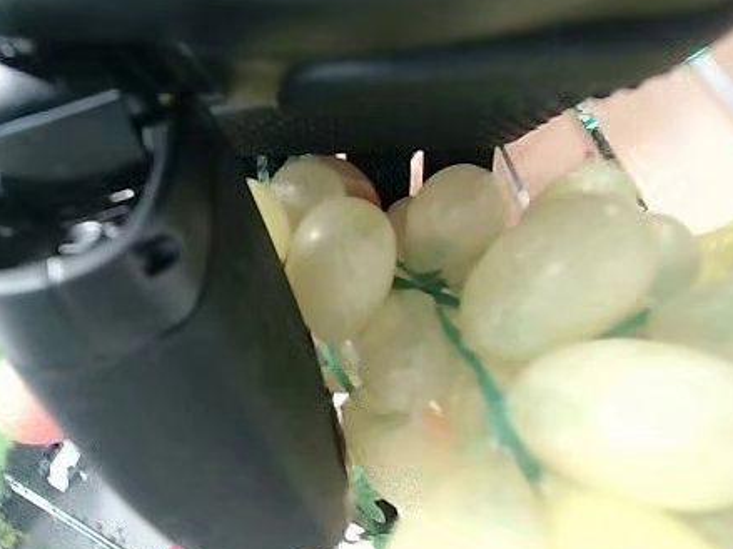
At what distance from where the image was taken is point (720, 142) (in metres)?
0.304

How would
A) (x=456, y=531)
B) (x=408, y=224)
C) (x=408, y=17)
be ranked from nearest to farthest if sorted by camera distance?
(x=408, y=17), (x=456, y=531), (x=408, y=224)

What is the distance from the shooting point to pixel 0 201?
2.04 inches

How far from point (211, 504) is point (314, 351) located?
2.7cm

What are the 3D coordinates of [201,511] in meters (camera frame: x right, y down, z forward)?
(-0.024, 0.034, 0.068)

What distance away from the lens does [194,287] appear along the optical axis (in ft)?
0.173

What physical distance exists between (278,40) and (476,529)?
73 millimetres

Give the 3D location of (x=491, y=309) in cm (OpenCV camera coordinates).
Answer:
(2.2, 0.6, 9.2)

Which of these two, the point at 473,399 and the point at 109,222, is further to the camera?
the point at 473,399

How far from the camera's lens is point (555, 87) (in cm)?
6.1

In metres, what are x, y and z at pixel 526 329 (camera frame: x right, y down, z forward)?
(0.027, 0.010, 0.090)

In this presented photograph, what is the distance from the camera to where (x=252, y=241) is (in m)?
0.063

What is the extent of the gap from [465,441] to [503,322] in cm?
2.4

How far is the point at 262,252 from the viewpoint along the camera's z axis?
0.065 m

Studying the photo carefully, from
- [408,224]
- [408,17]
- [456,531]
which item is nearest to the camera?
[408,17]

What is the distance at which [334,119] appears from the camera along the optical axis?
0.067 metres

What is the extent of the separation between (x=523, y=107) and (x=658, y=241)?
0.039m

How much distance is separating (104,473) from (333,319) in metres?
0.047

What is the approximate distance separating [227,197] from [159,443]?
0.104ft

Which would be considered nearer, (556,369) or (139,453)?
(139,453)

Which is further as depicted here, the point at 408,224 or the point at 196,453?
the point at 408,224

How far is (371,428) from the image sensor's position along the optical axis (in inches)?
3.84

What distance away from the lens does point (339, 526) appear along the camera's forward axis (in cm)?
8.4
